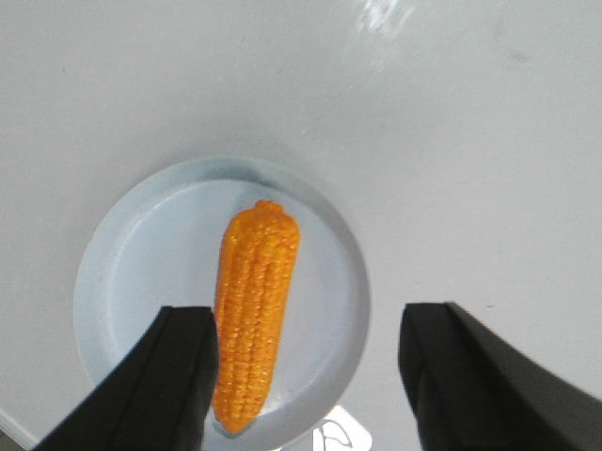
<question>What distance separates the corn at x=251, y=310 from the camera in mm? Answer in JSON.</question>
<answer>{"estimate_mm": 269}</answer>
<question>In this picture, how far from the camera is the plate at x=122, y=273 in mm? Answer in JSON.</question>
<answer>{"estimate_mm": 303}</answer>
<question>Along the viewing direction, how far away is the spot at x=94, y=154 in mm? Answer in JSON.</question>
<answer>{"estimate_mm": 309}</answer>
<question>So which is further, the spot at x=117, y=410 or the spot at x=486, y=28? Answer in JSON.</question>
<answer>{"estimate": "spot at x=486, y=28"}</answer>
<question>How far does the camera sit from the spot at x=424, y=128 in mm? Answer in JSON.</question>
<answer>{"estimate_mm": 305}</answer>
<question>Less than 800 mm between the lens and the spot at x=41, y=403? Answer in JSON.</question>
<answer>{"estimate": true}</answer>
